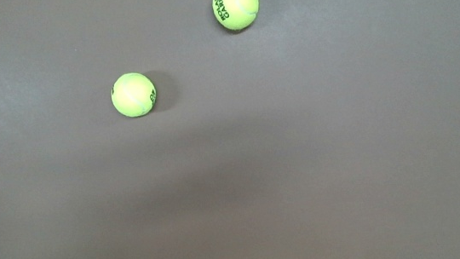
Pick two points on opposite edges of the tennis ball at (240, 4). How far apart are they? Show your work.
True size ~ 6.5 cm
Endpoints: (213, 4), (258, 4)
Size in pixels = 258 - 213 = 45 px
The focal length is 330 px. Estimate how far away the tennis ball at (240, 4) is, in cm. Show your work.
Distance = focal length * true size / size in pixels = 330 * 6.5 / 45 = 47.7 cm
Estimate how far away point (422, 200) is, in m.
0.592
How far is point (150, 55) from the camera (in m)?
0.537
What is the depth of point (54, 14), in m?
0.523
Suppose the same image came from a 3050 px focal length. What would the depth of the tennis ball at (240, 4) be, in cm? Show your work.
Distance = focal length * true size / size in pixels = 3050 * 6.5 / 45 = 440.6 cm
